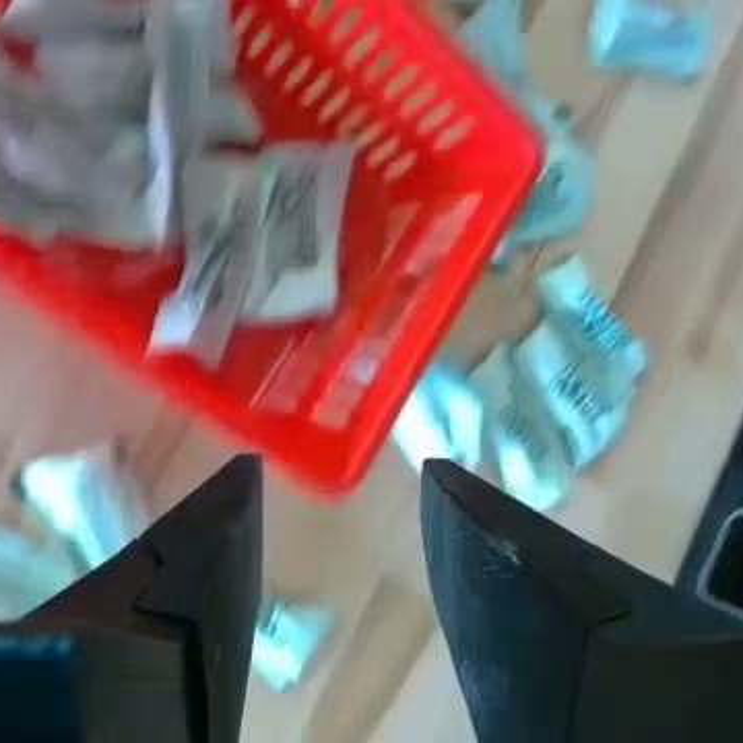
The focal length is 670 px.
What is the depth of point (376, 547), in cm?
22.6
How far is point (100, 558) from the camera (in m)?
0.184
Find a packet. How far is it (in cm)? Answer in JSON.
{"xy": [306, 166], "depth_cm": 21.2}
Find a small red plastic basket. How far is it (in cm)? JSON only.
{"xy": [356, 75], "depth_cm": 18.8}
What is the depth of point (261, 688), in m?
0.212
